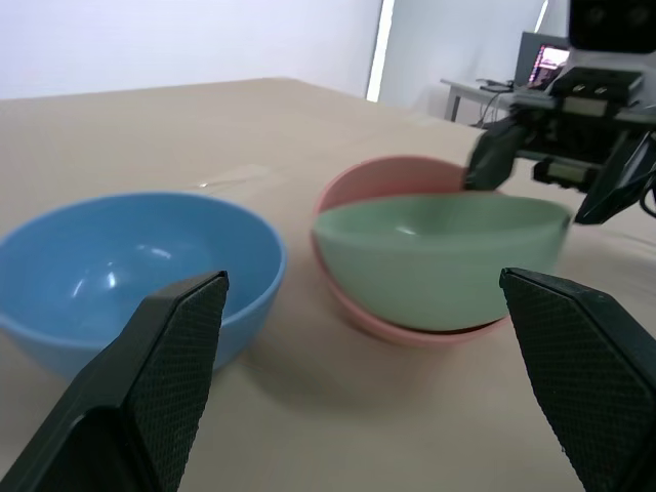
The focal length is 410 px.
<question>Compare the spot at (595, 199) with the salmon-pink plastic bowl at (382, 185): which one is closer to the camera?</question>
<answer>the spot at (595, 199)</answer>
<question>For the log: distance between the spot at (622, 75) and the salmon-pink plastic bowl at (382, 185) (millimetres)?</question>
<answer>150 mm</answer>
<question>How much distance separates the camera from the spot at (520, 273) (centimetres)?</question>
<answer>9.6 cm</answer>
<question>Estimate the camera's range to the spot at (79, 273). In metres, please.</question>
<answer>0.245 m</answer>
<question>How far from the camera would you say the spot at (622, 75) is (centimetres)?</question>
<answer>20.4 cm</answer>
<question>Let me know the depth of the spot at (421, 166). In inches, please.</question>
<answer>11.4 in</answer>
